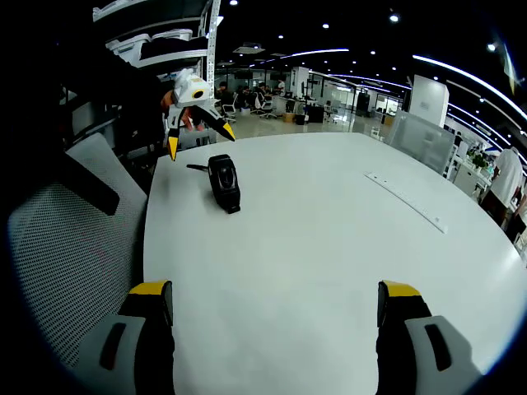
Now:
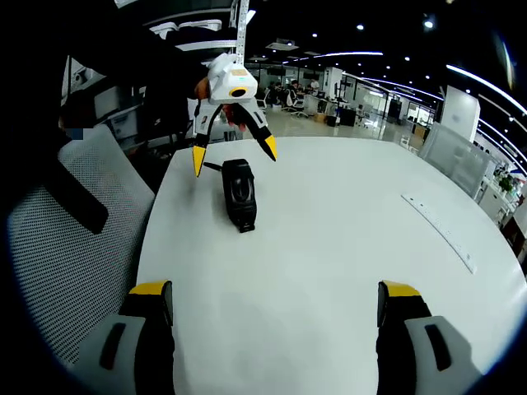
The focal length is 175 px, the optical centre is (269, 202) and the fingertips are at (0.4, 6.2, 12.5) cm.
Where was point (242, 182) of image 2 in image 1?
[227, 170]
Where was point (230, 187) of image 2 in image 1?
[217, 176]
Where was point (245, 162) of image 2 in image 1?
[227, 156]
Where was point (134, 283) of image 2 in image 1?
[137, 281]
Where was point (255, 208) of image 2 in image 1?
[239, 193]
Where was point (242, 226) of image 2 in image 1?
[230, 208]
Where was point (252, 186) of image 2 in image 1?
[235, 175]
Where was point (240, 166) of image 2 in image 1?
[223, 159]
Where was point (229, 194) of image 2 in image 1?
[216, 182]
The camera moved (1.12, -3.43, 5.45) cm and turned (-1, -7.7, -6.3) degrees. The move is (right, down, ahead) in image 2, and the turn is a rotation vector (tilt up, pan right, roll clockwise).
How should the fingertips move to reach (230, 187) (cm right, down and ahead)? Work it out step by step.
In image 1: (217, 176)
Lens distortion: small
With the camera's turn undone = (217, 176) rotated by (1, 7.7, 6.3) degrees = (245, 170)
Disparity in y = 170 - 187 = -17 px
Pixels from centre = 170 - 202 = -32 px
Depth = (focal length × move down - pixels from centre × move ahead) / disparity = (175 × (-3.43) - (-32) × 5.45) / (-17) = (-600.25 - (-174.4)) / (-17) = -425.85 / (-17) = 25.1 cm
Right of the camera = (x - centre x) × depth / focal length = (230 - 269) × 25.1 / 175 = -5.6 cm
Down from the camera = (y - centre y) × depth / focal length = (187 - 202) × 25.1 / 175 = -2.2 cm
From the fingertips = (right, down, depth) - fingertips = (-5.6, -2.2, 25.1) - (0.4, 6.2, 12.5) = (-6.0, -8.4, 12.6) cm
Is that point where the fingertips would close? no
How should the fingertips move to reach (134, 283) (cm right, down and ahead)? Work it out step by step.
In image 1: (137, 281)
Lens distortion: too large to triangulate
Depth by eye ≈ 18.8 cm
Right of the camera ≈ -20.9 cm
Down from the camera ≈ 12.6 cm
From the fingertips = (right, down, depth) - fingertips = (-20.9, 12.6, 18.8) - (0.4, 6.2, 12.5) = (-21.3, 6.4, 6.3) cm
Is that point where the fingertips would close? no
